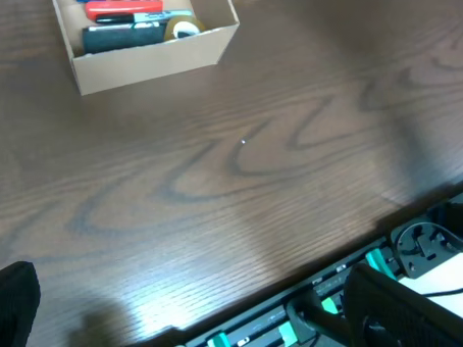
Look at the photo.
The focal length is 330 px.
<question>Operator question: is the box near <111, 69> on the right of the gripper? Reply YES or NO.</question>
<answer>NO</answer>
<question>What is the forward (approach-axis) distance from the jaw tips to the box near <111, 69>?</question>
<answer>31.6 cm forward.</answer>
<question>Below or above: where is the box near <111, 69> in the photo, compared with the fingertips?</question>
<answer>Above.</answer>
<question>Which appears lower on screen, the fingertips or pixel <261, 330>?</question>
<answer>Pixel <261, 330>.</answer>
